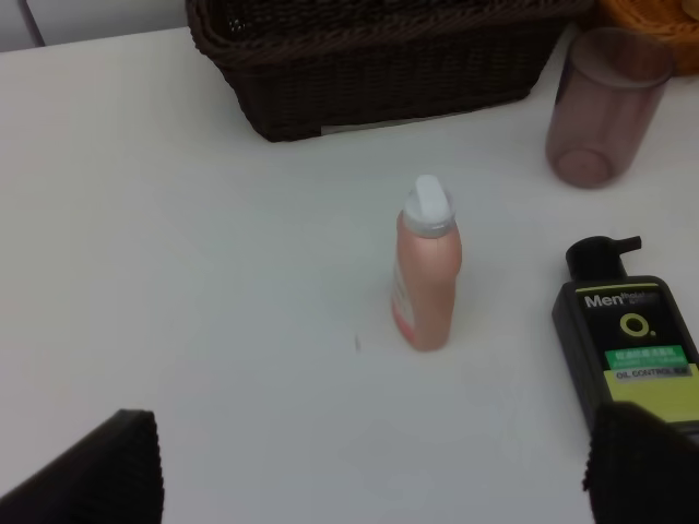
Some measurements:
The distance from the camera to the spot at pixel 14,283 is 18 in.
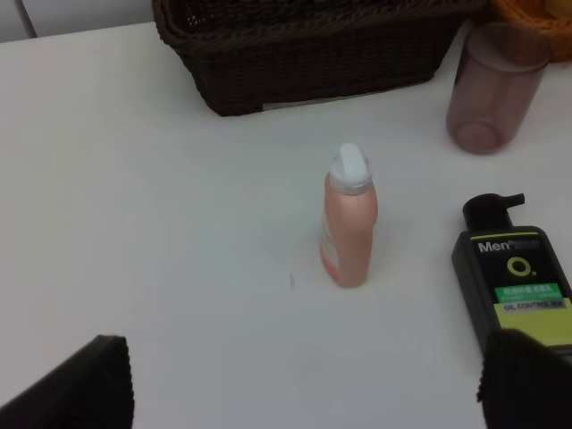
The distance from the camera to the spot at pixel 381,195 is 19 in.
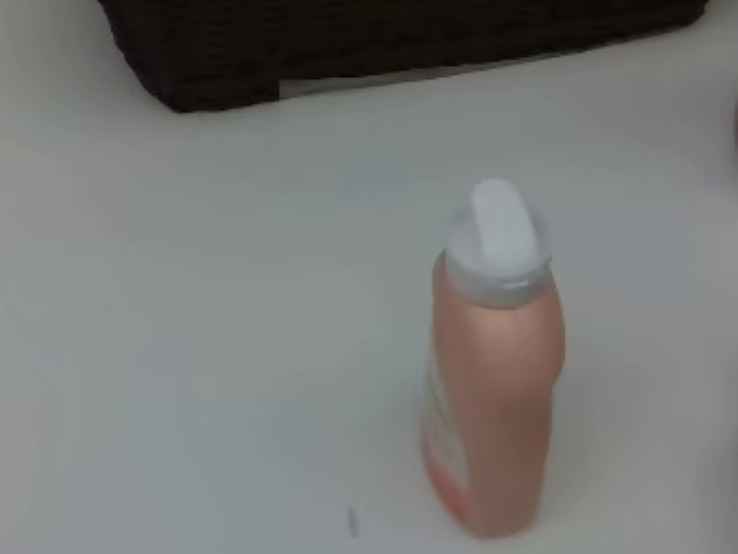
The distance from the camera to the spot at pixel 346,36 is 21 in.
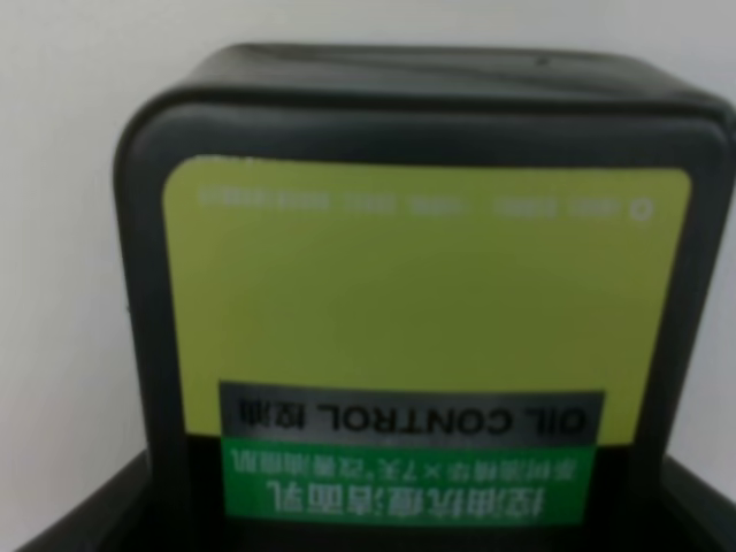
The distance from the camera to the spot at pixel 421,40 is 4 in.
